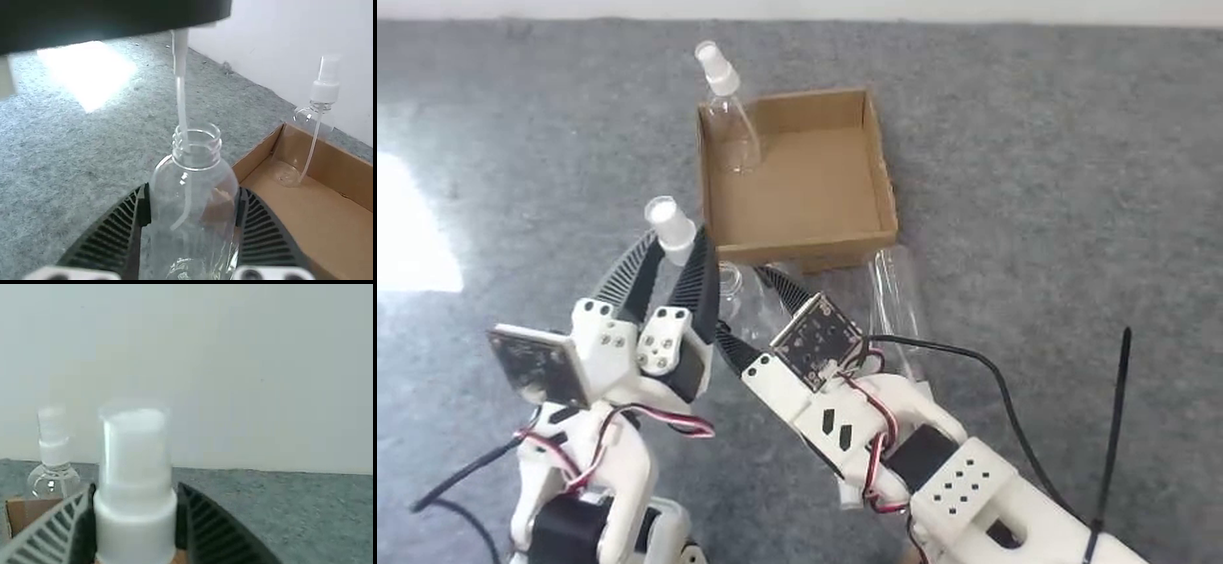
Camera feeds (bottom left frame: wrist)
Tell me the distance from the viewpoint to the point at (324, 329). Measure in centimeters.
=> about 57.4 cm
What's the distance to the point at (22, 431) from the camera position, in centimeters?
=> about 59.3 cm
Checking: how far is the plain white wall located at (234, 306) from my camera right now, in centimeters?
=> about 53.8 cm
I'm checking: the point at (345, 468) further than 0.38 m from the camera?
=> yes
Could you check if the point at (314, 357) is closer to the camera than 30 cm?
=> no
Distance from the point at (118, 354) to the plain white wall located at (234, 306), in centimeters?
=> about 15.8 cm
